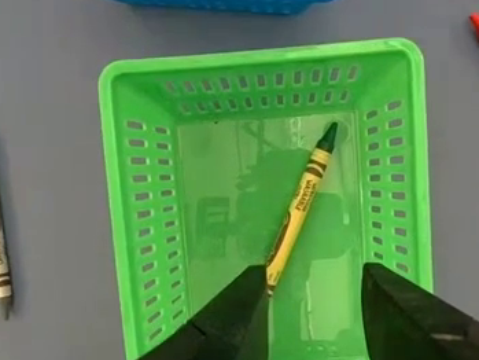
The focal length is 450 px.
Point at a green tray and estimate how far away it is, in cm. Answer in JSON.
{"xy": [129, 219], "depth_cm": 16.3}
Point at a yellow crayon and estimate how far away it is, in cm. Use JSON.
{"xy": [297, 210], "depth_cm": 20.6}
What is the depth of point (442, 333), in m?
0.070
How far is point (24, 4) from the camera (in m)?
0.208
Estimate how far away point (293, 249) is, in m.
0.215
